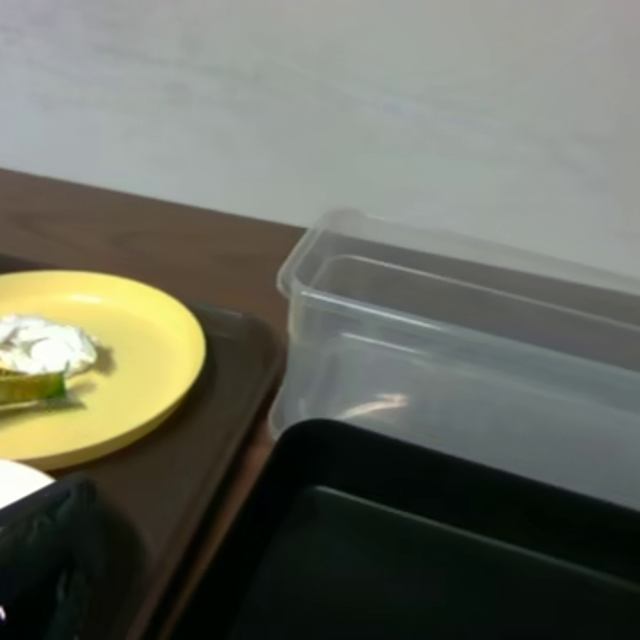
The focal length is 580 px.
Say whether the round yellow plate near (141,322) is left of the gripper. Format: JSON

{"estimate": true}

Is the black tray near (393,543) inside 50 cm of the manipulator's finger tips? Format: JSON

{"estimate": true}

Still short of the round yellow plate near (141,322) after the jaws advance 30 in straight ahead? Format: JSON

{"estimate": false}

